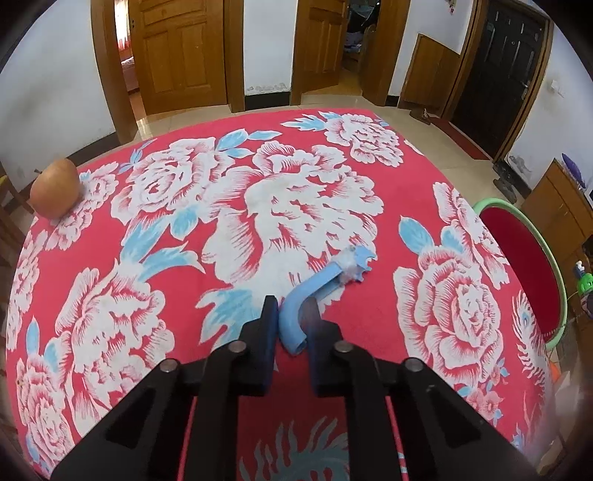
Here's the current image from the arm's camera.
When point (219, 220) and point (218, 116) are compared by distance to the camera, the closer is point (219, 220).
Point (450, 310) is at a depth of 13.2 cm.
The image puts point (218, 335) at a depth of 11.7 cm.
